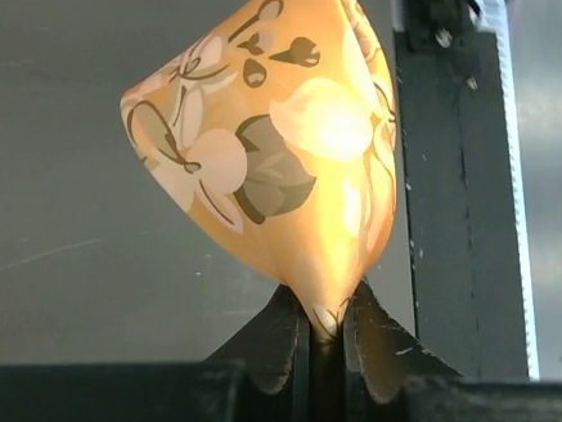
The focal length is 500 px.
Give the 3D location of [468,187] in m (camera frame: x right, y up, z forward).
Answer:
(0.183, 0.023, 0.474)

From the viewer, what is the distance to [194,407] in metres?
0.034

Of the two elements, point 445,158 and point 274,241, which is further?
point 445,158

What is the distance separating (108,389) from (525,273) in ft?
1.689

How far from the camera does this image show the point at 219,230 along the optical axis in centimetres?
11.0

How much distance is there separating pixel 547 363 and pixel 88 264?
0.435 m

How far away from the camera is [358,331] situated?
0.307 feet

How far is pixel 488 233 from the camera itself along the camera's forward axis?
0.475 metres

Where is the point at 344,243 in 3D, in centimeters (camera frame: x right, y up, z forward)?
(1.3, -0.7, 10.0)

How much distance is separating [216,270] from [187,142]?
1.065ft

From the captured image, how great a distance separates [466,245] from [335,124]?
410mm

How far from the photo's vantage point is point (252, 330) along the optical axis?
97 mm

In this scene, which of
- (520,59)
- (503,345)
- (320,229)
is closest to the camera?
(320,229)

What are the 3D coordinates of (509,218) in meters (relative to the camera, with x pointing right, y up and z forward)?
(0.228, -0.007, 0.481)

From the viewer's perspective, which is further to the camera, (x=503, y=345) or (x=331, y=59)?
(x=503, y=345)

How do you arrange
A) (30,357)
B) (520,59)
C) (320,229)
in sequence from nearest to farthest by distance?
(320,229)
(30,357)
(520,59)

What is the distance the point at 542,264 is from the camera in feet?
1.590

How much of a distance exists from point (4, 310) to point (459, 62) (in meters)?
0.451

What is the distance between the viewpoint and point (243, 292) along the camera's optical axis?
42.6 cm

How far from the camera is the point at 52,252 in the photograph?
398 millimetres

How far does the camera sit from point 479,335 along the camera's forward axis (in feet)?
1.523

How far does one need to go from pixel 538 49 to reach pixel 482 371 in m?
0.335
